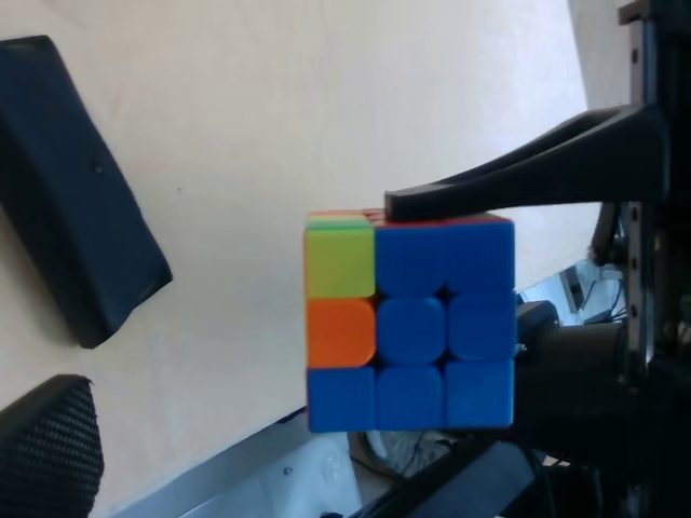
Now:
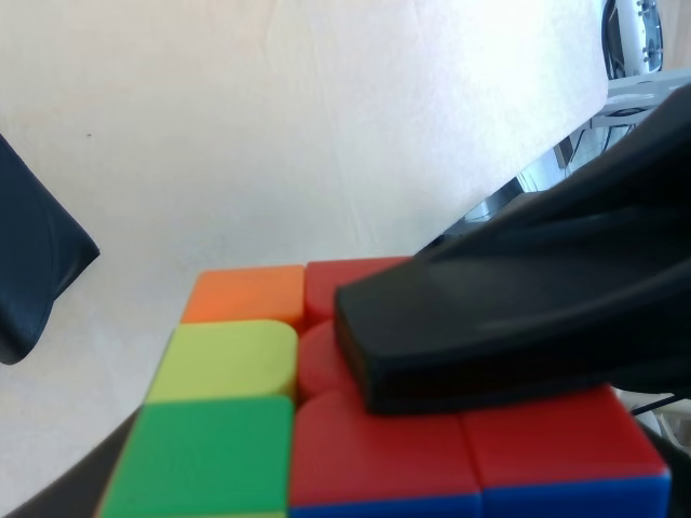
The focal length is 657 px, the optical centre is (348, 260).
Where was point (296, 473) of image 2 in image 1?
moved
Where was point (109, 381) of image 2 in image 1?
[161, 387]
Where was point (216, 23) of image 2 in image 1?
[286, 124]
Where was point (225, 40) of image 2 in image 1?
[291, 138]
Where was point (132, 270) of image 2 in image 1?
[194, 299]
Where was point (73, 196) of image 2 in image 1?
[161, 232]
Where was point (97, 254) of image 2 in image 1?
[170, 279]
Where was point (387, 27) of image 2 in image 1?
[419, 150]
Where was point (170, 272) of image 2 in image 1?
[223, 308]
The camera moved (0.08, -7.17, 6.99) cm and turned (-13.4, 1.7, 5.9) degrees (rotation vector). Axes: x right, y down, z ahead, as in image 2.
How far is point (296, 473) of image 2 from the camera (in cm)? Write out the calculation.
Match in image 1: it moved, so can't triangulate
Depth by eye ≈ 7.3 cm
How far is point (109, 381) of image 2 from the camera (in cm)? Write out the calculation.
Match in image 1: (161, 387)
Lens distortion: small
Corrected for the turn = (161, 387) rotated by (13.4, -1.7, -5.9) degrees = (150, 252)
Shift in y = 252 - 381 = -129 px
Pixels from centre = 252 - 260 = -8 px
Depth = (focal length × move down - pixels from centre × move ahead) / shift = (657 × (-7.17) - (-8) × 6.99) / (-129) = (-4710.69 - (-55.92)) / (-129) = -4654.77 / (-129) = 36.1 cm
